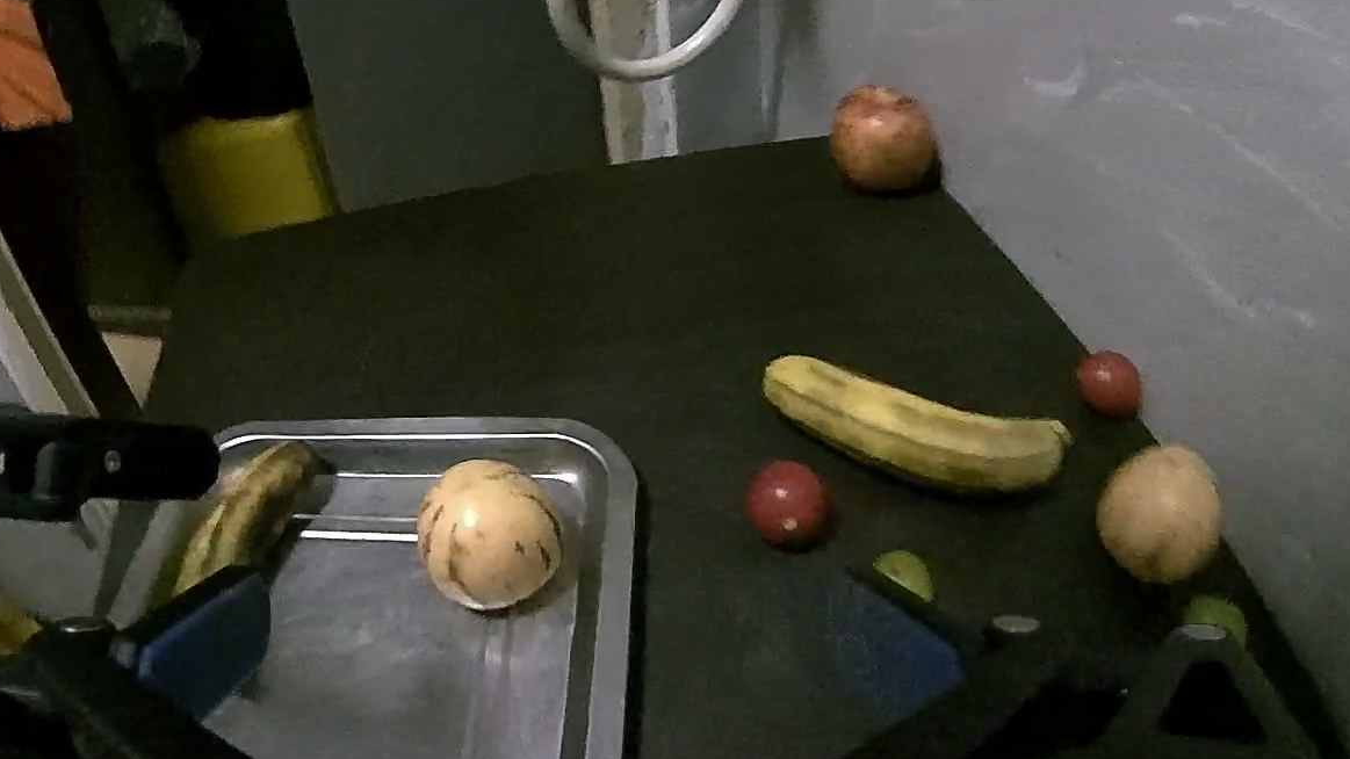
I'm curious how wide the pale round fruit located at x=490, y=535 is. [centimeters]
5.3 centimeters
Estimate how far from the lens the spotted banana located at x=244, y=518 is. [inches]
12.8 inches
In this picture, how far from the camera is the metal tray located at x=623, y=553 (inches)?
12.2 inches
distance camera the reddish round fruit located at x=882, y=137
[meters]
0.457 meters
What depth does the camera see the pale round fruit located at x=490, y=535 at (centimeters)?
28.8 centimeters
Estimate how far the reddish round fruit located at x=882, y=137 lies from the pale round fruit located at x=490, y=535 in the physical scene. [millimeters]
327 millimeters
